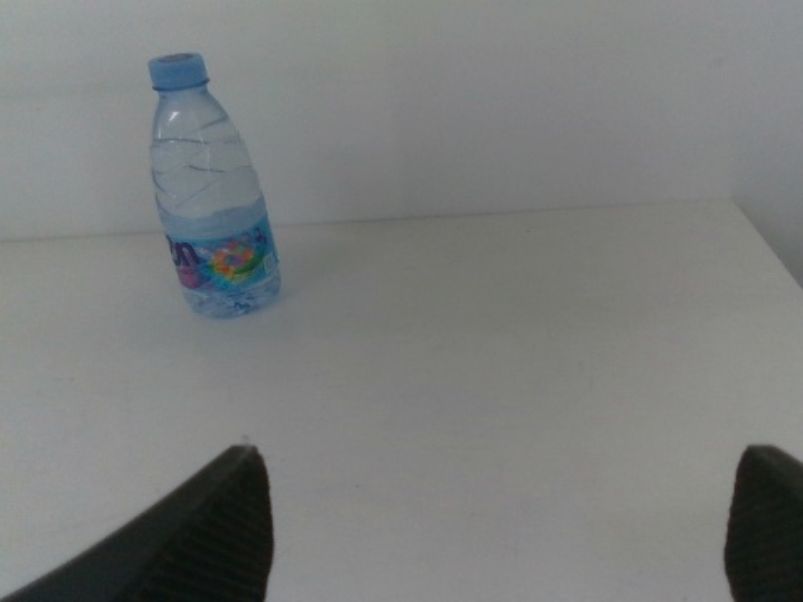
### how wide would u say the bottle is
Side to side, the width of the bottle is about 6 centimeters.

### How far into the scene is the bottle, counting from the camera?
Looking through the camera, the bottle is about 48 centimeters away.

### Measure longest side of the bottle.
The true length of the bottle, not its pixel size, is 17 centimeters.

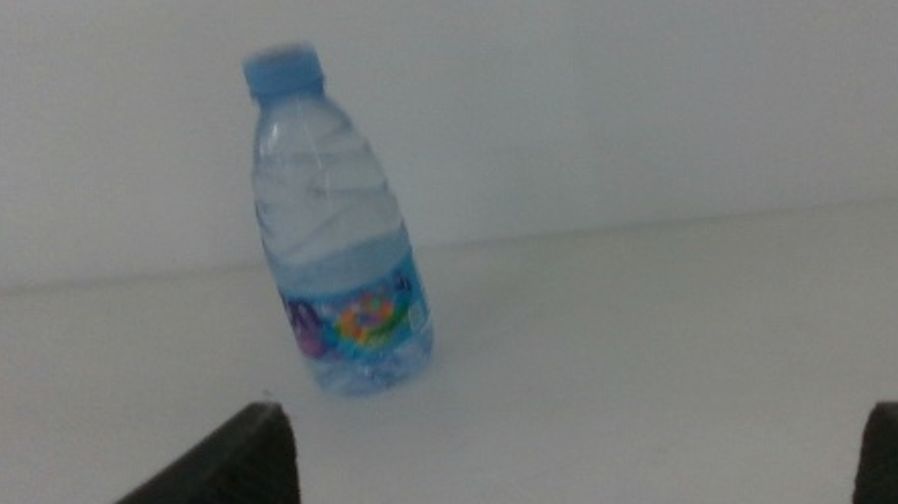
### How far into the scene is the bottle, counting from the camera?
Looking through the camera, the bottle is about 42 centimeters away.

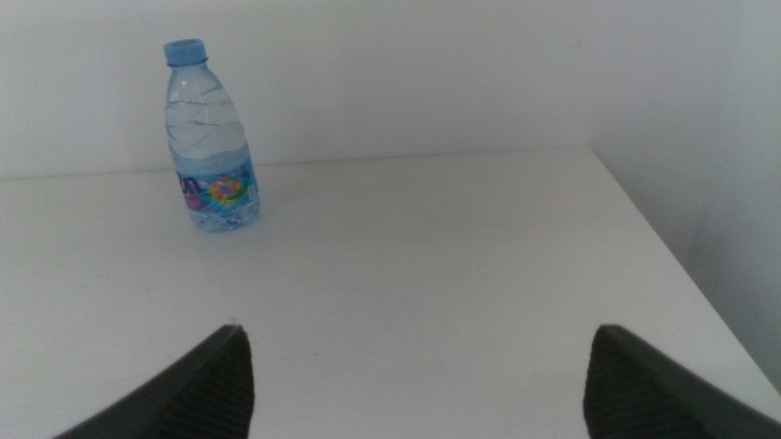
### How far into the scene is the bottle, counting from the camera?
Looking through the camera, the bottle is about 48 centimeters away.

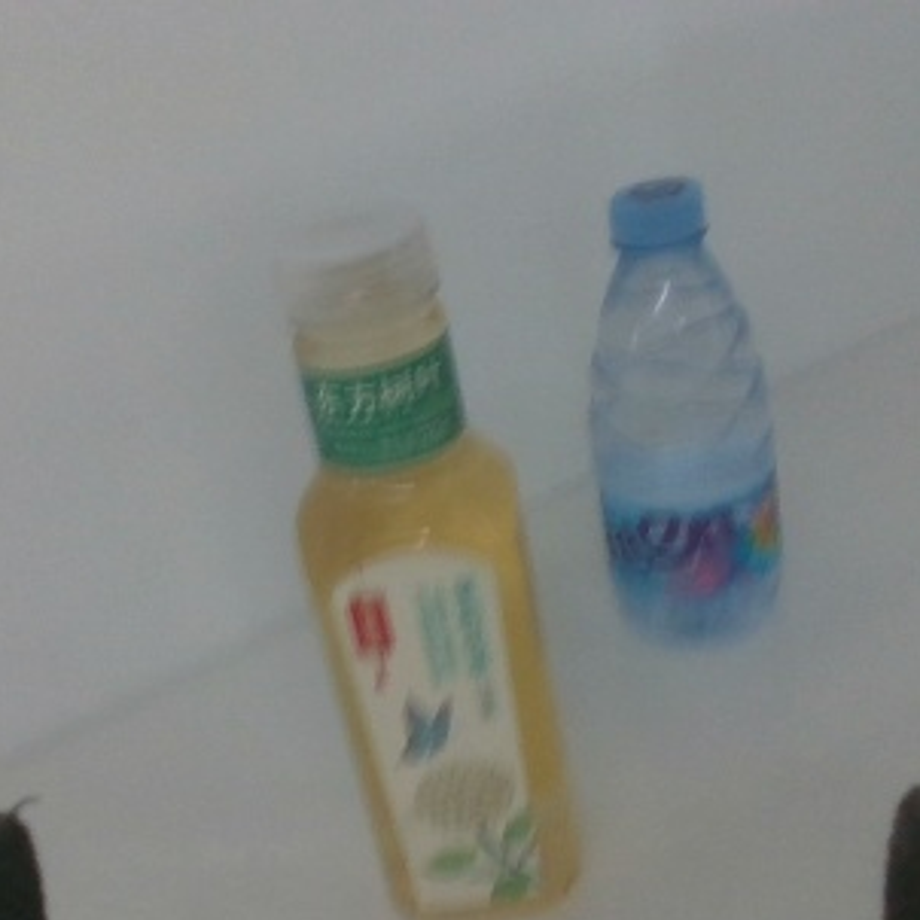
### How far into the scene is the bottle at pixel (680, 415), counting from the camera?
Looking through the camera, the bottle at pixel (680, 415) is about 47 centimeters away.

